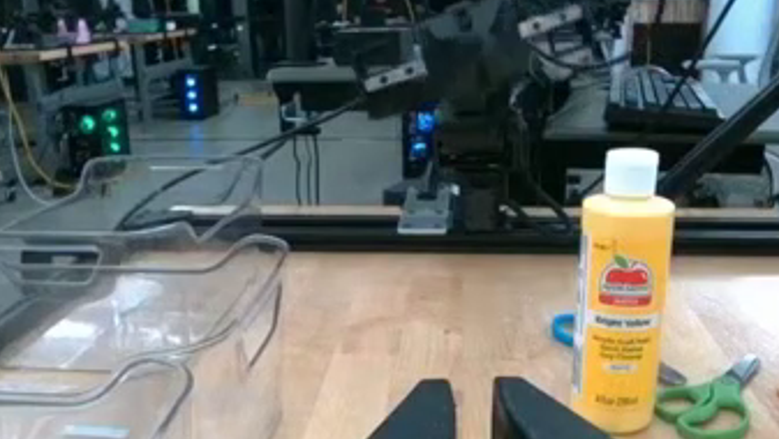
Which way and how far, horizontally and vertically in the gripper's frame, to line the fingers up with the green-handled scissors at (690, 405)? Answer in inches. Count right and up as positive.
[6.9, -7.3]
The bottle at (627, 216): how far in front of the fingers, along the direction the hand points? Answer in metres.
0.284
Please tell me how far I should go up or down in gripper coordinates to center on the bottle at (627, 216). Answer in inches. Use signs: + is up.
-2.0
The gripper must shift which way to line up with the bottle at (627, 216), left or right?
right
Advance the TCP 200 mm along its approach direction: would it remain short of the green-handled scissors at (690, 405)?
Yes
